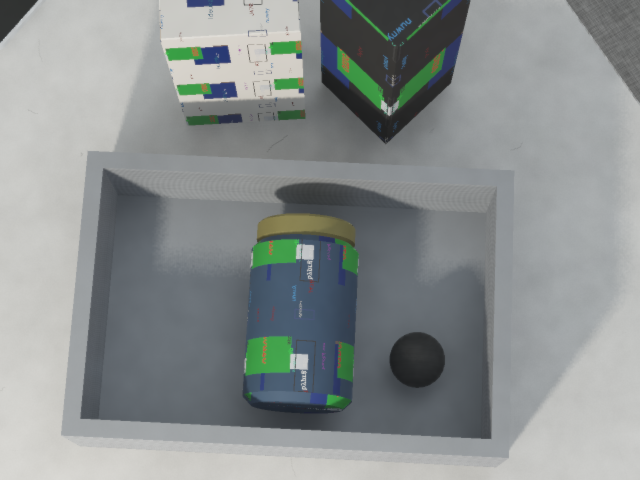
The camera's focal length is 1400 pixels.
The box at pixel 234,59: more than 0.61 m from the lens or not? Answer yes or no.
yes

How far is the box at pixel 234,59 to the jar at pixel 301,315?
0.179 m

please estimate depth for point 296,435
0.939 m

Measure the straight-line distance from the ball at pixel 417,359 to point 485,354.
0.054 m

From the camera, how far is the ball at pixel 417,359?
0.983 m

depth from camera for the jar at pixel 301,315
0.954 m

For this image, determine the depth of point 249,279.
1.038 m

